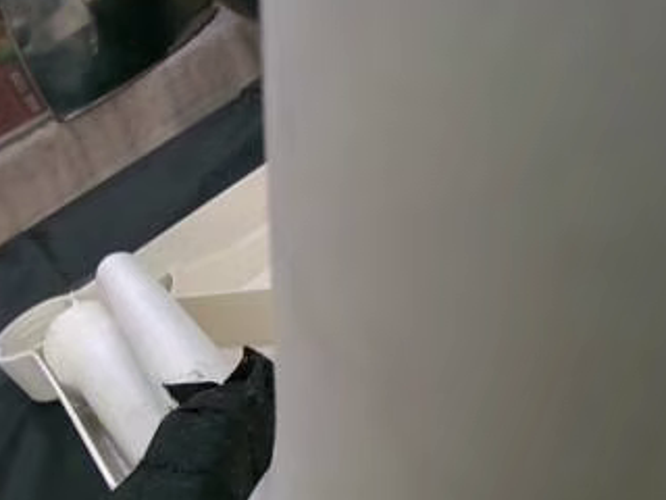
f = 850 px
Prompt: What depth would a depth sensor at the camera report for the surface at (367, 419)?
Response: The camera is 0.062 m from the surface at (367, 419).

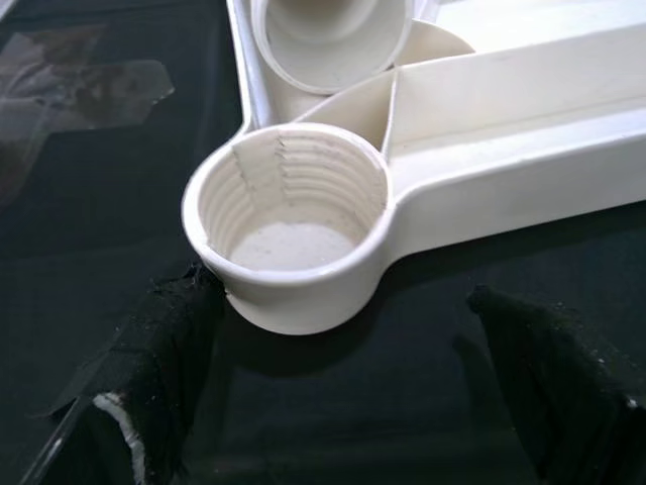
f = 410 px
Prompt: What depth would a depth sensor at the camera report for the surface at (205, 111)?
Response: The camera is 0.217 m from the surface at (205, 111).

